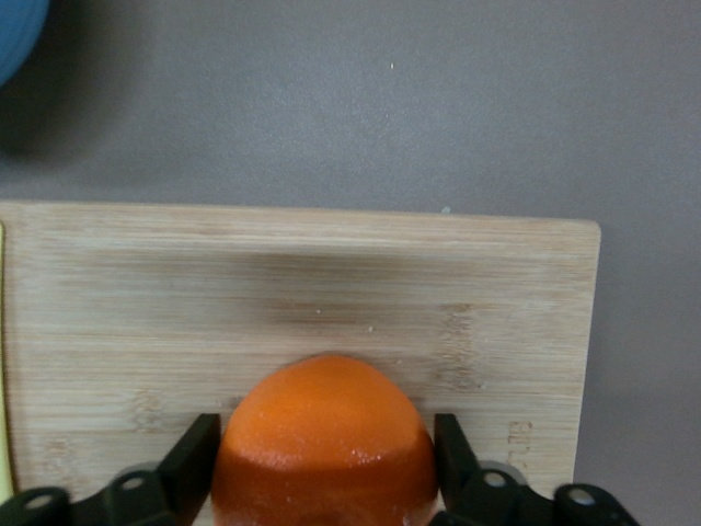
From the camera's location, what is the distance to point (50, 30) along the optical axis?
6.28 inches

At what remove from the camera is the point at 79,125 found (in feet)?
0.542

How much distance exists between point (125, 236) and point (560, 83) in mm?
182

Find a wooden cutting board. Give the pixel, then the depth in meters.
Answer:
[460, 274], 0.167 meters

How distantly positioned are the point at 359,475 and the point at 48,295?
132mm

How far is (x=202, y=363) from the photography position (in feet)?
0.543

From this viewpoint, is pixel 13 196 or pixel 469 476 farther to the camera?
pixel 13 196

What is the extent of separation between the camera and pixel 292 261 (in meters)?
0.162

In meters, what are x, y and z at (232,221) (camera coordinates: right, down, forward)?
(-0.046, -0.017, 0.159)

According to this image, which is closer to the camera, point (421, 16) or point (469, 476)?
point (469, 476)

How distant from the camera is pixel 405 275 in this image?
0.166m

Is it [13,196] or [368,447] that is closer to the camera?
[368,447]

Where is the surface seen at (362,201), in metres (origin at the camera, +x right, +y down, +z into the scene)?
(0.003, -0.027, 0.175)

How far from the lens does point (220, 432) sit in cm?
15.8

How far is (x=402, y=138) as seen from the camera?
172mm

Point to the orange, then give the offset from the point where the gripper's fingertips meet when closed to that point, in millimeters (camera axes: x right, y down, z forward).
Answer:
[323, 445], offset (2, -11, -43)

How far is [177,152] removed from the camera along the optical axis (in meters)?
0.169

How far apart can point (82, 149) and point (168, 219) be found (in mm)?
48

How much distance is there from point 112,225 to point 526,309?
0.163m
